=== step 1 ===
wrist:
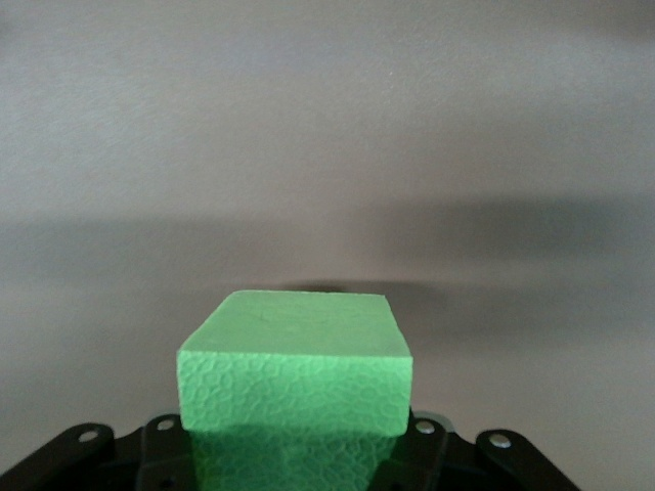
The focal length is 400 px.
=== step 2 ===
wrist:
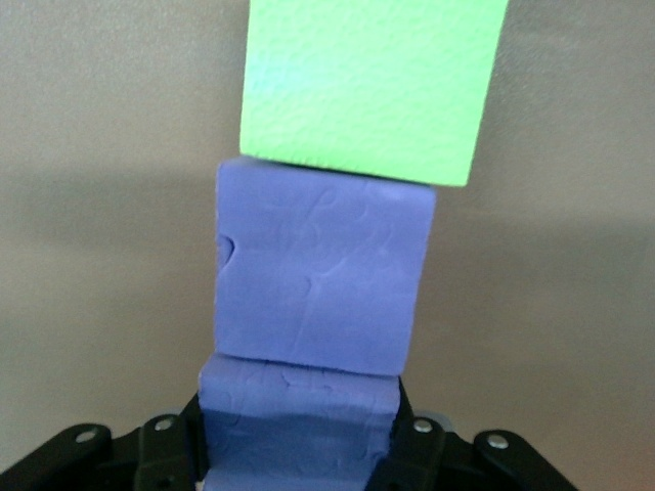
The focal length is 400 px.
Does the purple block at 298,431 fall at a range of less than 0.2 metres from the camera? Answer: Yep.
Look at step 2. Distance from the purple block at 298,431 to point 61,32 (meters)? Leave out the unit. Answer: 0.17
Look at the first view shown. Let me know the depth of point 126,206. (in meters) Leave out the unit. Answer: 0.18
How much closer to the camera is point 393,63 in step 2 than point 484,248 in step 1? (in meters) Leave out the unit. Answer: 0.10
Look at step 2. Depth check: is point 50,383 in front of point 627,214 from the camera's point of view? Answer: Nope.
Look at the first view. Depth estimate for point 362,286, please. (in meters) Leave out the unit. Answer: 0.20
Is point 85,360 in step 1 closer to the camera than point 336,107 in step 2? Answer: Nope.
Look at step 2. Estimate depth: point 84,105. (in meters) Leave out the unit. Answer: 0.16
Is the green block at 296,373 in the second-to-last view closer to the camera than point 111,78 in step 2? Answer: Yep.
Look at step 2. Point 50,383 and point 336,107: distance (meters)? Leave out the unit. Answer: 0.20
